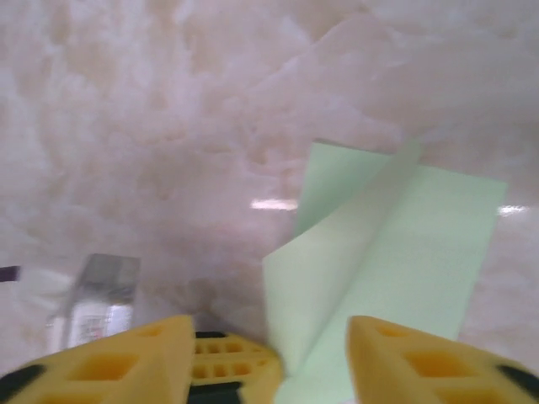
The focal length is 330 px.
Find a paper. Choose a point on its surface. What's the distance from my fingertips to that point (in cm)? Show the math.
Where the fingertips would meet: at (272, 330), depth ≈ 9.3 cm
Paper: at (414, 278), depth ≈ 16.3 cm
Forward = object depth - fingertip depth = 16.3 - 9.3 = 7.0 cm
Right of the fingertips ≈ 7.1 cm
Down from the fingertips ≈ 0.1 cm
Distance = √(forward² + right² + down²) = √(7.0² + 7.1² + 0.1²) = 10.0 cm
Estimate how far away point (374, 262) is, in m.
0.17
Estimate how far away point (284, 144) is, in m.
0.19
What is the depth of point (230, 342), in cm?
20.1
